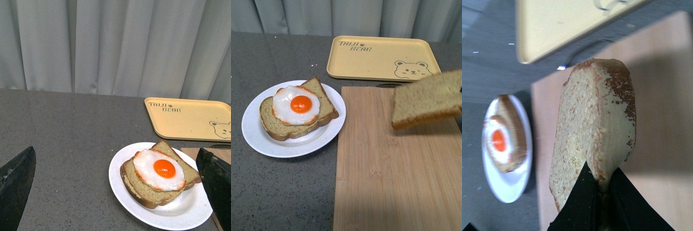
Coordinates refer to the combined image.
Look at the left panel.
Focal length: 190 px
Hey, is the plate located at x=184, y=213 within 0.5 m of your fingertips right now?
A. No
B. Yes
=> B
